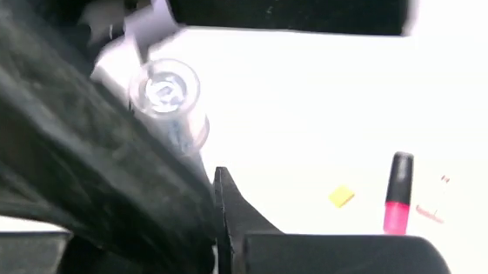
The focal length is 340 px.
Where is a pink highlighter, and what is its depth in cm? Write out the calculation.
Pixel: (397, 197)
Edge pixels: (387, 192), (409, 194)
Size in pixels = √((409 - 387)² + (194 - 192)²) = 22 px
True size ≈ 2.5 cm
Depth = focal length · true size / size in pixels = 340 · 2.5 / 22 = 38.6 cm
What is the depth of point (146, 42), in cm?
70.0
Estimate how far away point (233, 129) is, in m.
0.542
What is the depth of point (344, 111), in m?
0.498
